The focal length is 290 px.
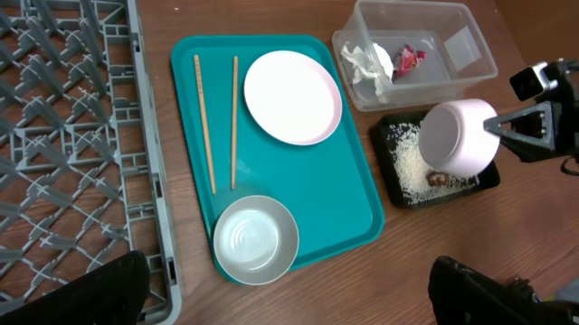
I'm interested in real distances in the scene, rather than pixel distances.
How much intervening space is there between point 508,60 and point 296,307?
0.906 metres

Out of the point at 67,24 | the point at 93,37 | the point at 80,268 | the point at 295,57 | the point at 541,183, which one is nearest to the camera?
the point at 80,268

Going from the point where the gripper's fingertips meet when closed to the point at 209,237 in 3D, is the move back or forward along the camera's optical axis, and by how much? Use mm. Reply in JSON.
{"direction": "forward", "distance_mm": 332}

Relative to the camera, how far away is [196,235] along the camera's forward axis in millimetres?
424

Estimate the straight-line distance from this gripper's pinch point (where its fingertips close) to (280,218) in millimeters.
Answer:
350

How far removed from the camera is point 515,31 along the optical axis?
2.899ft

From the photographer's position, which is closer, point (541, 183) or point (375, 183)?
point (375, 183)

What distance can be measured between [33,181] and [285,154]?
0.340 m

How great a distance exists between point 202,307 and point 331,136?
35.1cm

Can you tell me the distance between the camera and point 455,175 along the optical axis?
0.428 m

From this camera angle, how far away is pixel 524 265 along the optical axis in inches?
24.85

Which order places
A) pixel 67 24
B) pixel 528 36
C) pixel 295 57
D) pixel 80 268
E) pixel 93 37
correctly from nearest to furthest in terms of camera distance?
pixel 80 268
pixel 93 37
pixel 67 24
pixel 295 57
pixel 528 36

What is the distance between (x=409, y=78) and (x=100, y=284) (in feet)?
2.320

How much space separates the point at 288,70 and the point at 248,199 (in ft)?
0.871

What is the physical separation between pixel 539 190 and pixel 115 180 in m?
0.921

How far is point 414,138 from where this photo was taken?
0.620 metres

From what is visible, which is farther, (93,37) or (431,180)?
(431,180)

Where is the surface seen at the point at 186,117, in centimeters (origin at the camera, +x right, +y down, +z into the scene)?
(-16.1, -7.1, 45.8)

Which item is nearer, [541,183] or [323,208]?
[323,208]

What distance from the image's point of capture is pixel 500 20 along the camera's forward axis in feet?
2.944

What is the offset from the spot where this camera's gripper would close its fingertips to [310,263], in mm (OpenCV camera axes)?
(33, 121, 359)

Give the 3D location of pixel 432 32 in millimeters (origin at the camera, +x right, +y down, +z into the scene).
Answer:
(353, -325, 722)

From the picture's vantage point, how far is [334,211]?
0.508 metres

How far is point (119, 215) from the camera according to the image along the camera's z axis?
1.281 ft

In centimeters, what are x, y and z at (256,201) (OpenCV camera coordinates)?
(-4.9, 5.6, 42.8)

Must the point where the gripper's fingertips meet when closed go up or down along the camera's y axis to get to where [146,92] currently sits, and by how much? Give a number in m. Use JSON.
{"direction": "up", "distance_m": 0.120}

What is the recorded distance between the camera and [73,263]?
35.8 cm
